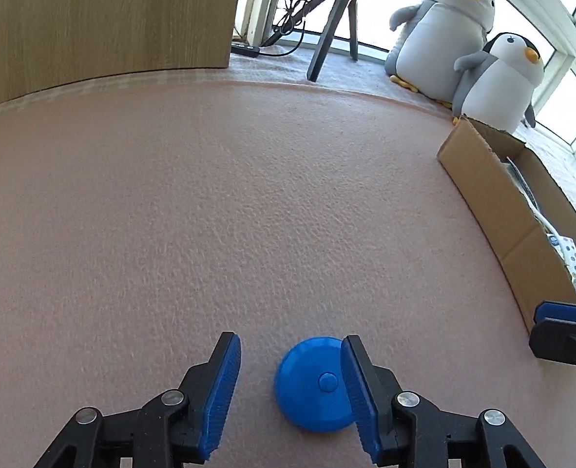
The round disc at pixel (x=313, y=389) lies at a distance from the plush penguins at pixel (x=459, y=36) of about 54.9 centimeters.
Measured from the camera, the plain salmon-pink cloth at pixel (x=191, y=221) is 18.6 centimeters away.
Of the round disc at pixel (x=313, y=389) and point (x=170, y=142), the more distant from the viewpoint is point (x=170, y=142).
